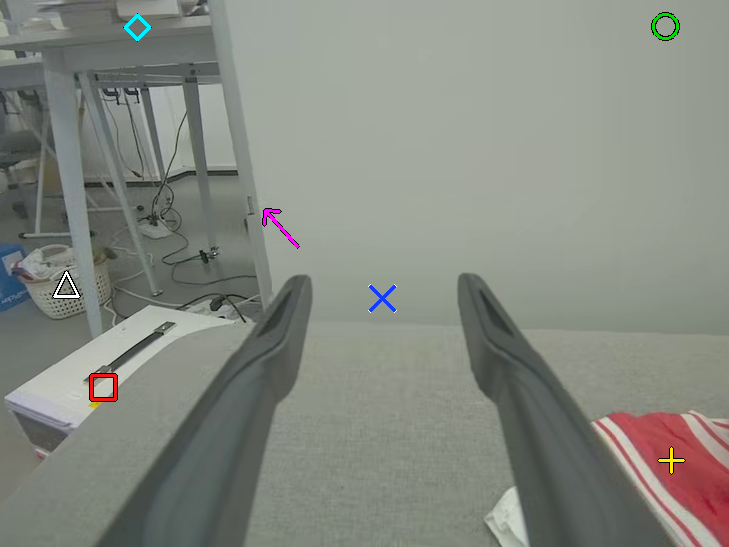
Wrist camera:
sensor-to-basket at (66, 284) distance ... 1129 mm
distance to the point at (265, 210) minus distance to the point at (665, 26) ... 224 mm
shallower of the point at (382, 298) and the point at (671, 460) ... the point at (671, 460)
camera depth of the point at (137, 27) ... 635 mm
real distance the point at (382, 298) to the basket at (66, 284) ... 1046 mm
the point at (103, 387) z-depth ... 647 mm
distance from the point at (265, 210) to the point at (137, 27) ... 399 mm
